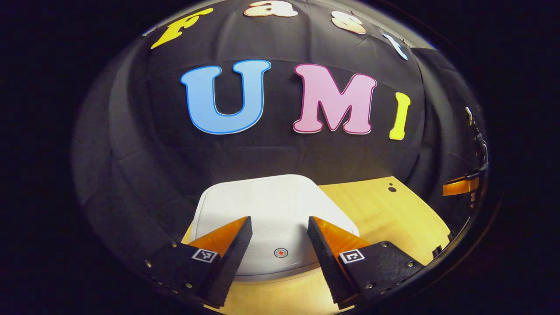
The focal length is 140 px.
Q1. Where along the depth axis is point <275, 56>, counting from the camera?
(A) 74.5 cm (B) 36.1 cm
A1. B

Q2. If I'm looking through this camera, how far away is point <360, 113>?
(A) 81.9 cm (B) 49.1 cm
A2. B

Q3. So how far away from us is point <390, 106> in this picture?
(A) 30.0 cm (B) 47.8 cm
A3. B

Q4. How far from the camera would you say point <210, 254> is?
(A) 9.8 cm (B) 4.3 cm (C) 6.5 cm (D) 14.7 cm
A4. C

